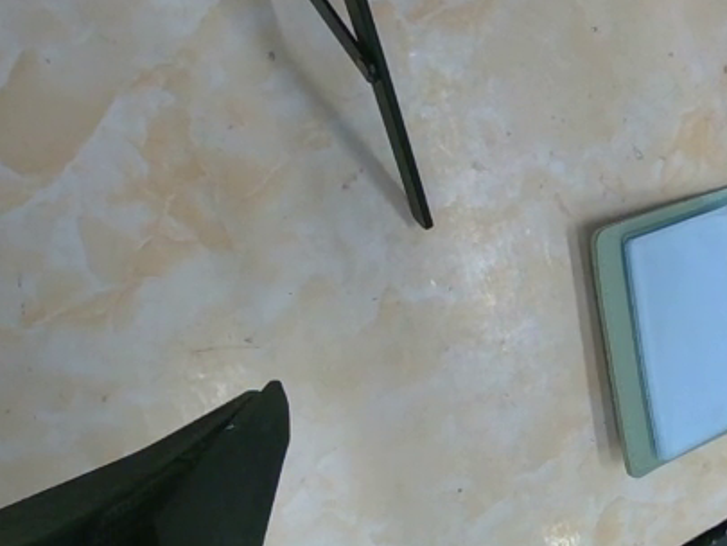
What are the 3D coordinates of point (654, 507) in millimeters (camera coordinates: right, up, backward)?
(126, -102, -319)

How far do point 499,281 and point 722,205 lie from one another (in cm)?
10.1

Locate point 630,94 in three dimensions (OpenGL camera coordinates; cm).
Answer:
(10.2, 6.8, -28.5)

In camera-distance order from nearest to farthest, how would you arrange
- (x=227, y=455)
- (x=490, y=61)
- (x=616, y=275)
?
(x=227, y=455) < (x=490, y=61) < (x=616, y=275)

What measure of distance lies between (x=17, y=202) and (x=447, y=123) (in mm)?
131

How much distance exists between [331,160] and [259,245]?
35 mm

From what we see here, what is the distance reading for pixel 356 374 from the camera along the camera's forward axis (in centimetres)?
27.1

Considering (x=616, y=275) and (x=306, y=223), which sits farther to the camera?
(x=616, y=275)

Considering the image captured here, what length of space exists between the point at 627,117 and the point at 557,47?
1.55 inches

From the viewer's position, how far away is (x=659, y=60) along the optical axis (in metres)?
0.286

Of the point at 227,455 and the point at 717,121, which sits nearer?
the point at 227,455

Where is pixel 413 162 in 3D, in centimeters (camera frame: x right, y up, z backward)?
(1.7, 3.5, -24.7)

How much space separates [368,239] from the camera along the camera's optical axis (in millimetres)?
265

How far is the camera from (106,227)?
0.796 ft

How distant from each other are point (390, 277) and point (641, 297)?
3.94 inches

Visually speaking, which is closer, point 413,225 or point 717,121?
point 413,225

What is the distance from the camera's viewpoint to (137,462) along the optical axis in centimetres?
11.0

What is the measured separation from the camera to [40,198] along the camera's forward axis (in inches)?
9.33

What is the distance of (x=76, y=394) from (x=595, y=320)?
18.2cm

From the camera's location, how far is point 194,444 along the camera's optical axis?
0.116m

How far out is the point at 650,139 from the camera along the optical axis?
291 millimetres

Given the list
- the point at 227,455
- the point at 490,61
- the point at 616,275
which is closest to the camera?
the point at 227,455

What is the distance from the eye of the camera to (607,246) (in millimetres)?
287
